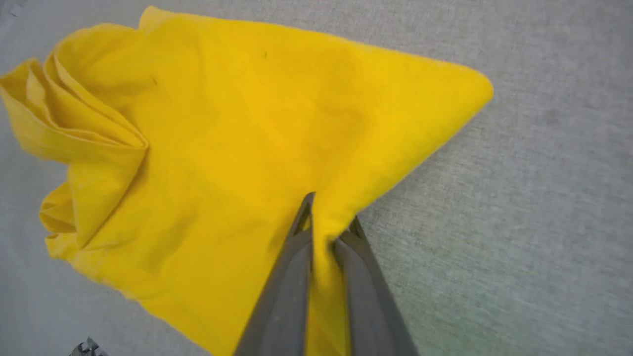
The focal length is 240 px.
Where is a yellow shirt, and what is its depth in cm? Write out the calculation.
Pixel: (237, 148)
Endpoints: (187, 336), (260, 23)
Size in the image = √((260 - 187)² + (336 - 23)²) = 321 px
Physical size ≈ 17.7 cm
Distance = focal length × physical size / size in the image = 240 × 17.7 / 321 = 13.2 cm
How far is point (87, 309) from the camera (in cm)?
16.6
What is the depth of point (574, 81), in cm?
9.9
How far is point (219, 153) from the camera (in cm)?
13.0
